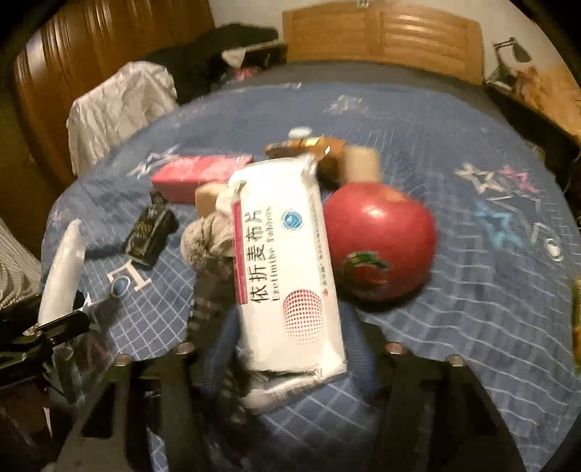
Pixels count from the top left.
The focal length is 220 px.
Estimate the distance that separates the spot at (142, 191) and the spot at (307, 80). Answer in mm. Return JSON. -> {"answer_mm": 839}
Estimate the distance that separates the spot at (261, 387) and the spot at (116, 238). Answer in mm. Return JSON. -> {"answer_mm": 281}
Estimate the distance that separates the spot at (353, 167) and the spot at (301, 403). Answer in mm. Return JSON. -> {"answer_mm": 173}
